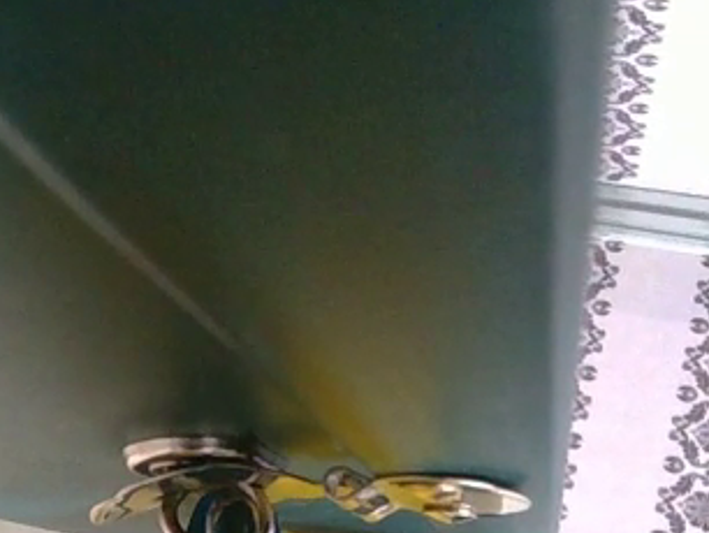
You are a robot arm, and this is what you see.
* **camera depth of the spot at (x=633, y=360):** 32 in
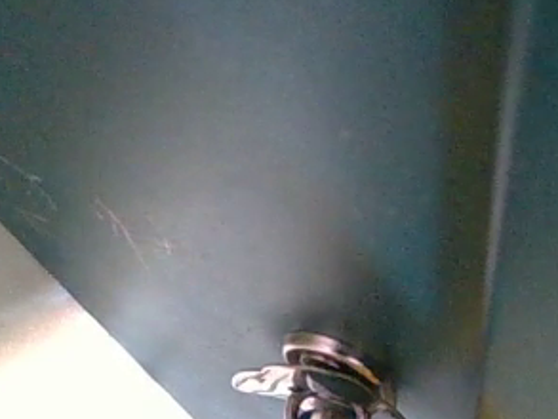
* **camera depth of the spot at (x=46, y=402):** 4 in
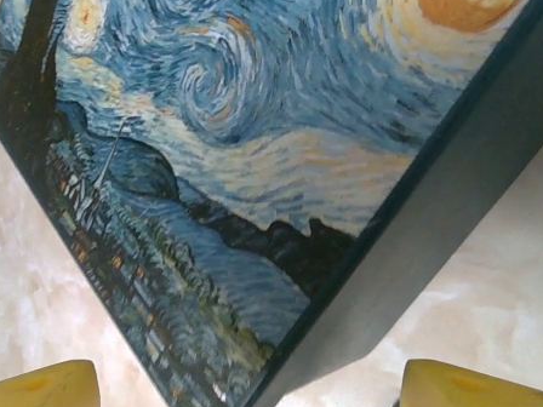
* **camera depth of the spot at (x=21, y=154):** 6 in
